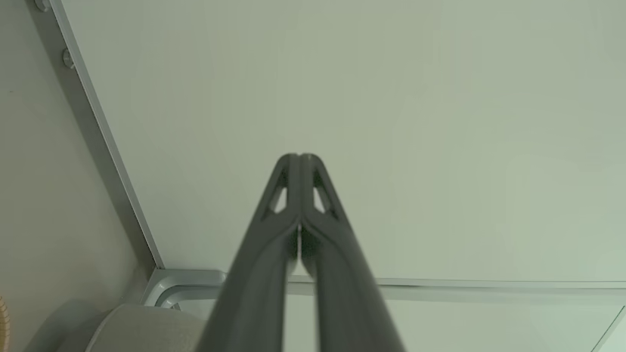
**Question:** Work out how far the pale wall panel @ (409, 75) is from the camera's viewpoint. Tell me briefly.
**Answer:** Around 58.0 cm.

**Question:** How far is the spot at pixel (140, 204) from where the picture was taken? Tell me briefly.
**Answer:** Maybe 78.2 cm.

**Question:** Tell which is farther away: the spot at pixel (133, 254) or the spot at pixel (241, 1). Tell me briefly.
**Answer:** The spot at pixel (133, 254) is more distant.

